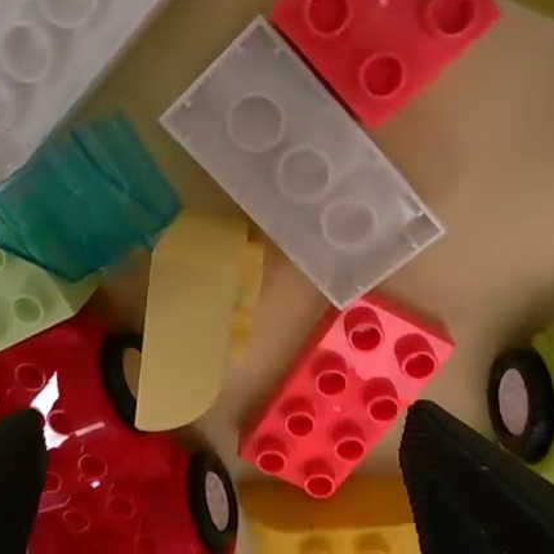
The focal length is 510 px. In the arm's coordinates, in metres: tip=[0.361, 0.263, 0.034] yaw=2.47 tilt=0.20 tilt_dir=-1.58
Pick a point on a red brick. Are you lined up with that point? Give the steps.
Red brick: pixel (347, 393)
Going straight down, the gripper lands at: (237, 366)
Error right in the picture ≈ 0.029 m
Error up in the picture ≈ -0.018 m
Picture right, in the arm's axes = (cos(yaw), sin(yaw)) = (cos(2.47), sin(2.47)) = (-0.783, 0.622)
Picture up, in the arm's axes = (-sin(yaw), cos(yaw)) = (-0.622, -0.783)
Move = error right · picture right + error up · picture up = 0.029 · (-0.783, 0.622) + (-0.018) · (-0.622, -0.783) = (-0.012, 0.032) m
Goal = tip + move = (0.361, 0.263) + (-0.012, 0.032) = (0.349, 0.295) m
Length of the move = √((-0.012)² + 0.032²) = 0.034 m
Lined up (within 0.02 m)? 0.034 ≥ 0.02, so no
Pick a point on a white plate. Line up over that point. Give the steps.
White plate: pixel (303, 169)
Going straight down, the gripper lands at: (237, 366)
Error right in the picture ≈ 0.014 m
Error up in the picture ≈ 0.045 m
Picture right, in the arm's axes = (cos(yaw), sin(yaw)) = (cos(2.47), sin(2.47)) = (-0.783, 0.622)
Picture up, in the arm's axes = (-sin(yaw), cos(yaw)) = (-0.622, -0.783)
Move = error right · picture right + error up · picture up = 0.014 · (-0.783, 0.622) + 0.045 · (-0.622, -0.783) = (-0.039, -0.027) m
Goal = tip + move = (0.361, 0.263) + (-0.039, -0.027) = (0.322, 0.236) m
Length of the move = √((-0.039)² + (-0.027)²) = 0.047 m
Already lined up (within 0.02 m)? 0.047 ≥ 0.02, so no
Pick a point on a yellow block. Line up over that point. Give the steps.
Yellow block: pixel (334, 518)
Going straight down, the gripper lands at: (237, 366)
Error right in the picture ≈ 0.027 m
Error up in the picture ≈ -0.060 m
Picture right, in the arm's axes = (cos(yaw), sin(yaw)) = (cos(2.47), sin(2.47)) = (-0.783, 0.622)
Picture up, in the arm's axes = (-sin(yaw), cos(yaw)) = (-0.622, -0.783)
Move = error right · picture right + error up · picture up = 0.027 · (-0.783, 0.622) + (-0.060) · (-0.622, -0.783) = (0.016, 0.064) m
Goal = tip + move = (0.361, 0.263) + (0.016, 0.064) = (0.377, 0.327) m
Length of the move = √(0.016² + 0.064²) = 0.066 m
Already lined up (within 0.02 m)? 0.066 ≥ 0.02, so no
